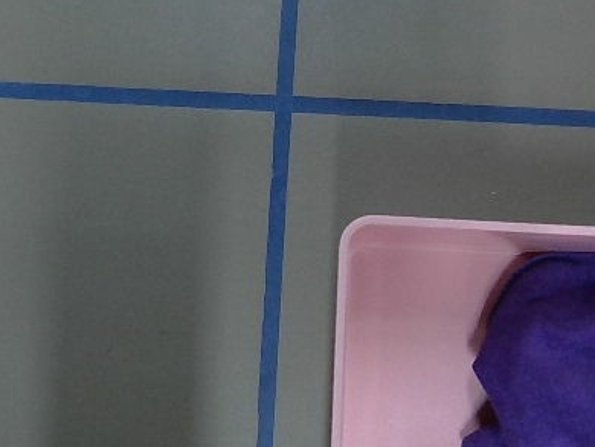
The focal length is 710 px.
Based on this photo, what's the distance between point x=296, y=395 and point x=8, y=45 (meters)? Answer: 0.273
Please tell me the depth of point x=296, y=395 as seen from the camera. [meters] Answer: 0.413
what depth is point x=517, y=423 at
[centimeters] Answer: 35.8
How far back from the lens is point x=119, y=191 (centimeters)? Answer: 42.0
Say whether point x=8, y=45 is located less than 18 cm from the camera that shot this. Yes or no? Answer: No.
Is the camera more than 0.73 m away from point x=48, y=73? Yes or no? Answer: No.
